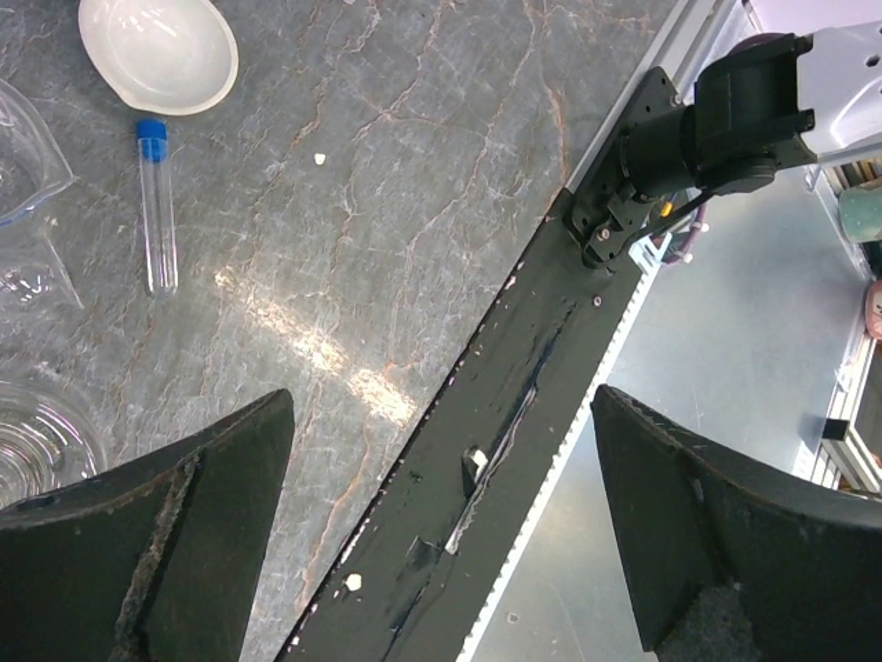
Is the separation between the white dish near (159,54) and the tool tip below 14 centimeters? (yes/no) no
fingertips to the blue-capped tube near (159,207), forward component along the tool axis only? 13 centimeters
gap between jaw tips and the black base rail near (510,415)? 25 centimeters
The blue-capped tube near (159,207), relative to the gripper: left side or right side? left
